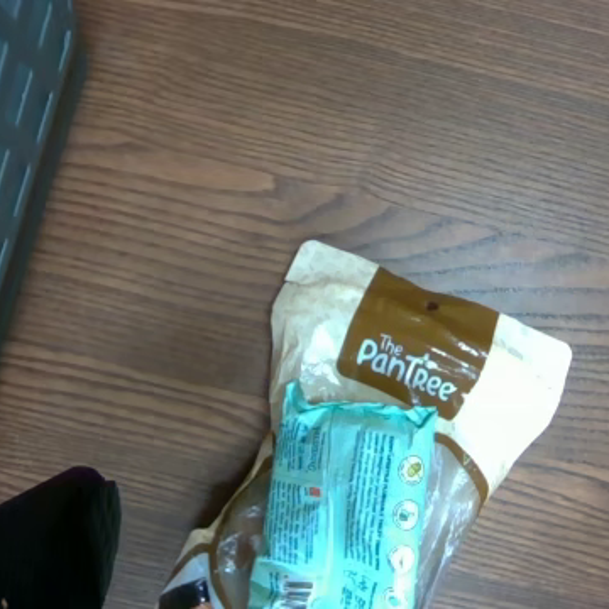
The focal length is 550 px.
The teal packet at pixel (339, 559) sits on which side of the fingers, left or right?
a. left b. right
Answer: a
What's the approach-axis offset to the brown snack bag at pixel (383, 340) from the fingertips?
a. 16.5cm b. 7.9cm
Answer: a
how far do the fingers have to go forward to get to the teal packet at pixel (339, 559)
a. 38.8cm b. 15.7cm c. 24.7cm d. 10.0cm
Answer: d
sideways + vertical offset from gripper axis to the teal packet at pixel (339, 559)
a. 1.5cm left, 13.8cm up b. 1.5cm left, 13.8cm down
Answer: b
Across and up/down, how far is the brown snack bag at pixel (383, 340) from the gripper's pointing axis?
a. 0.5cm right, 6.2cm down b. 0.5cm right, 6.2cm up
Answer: a
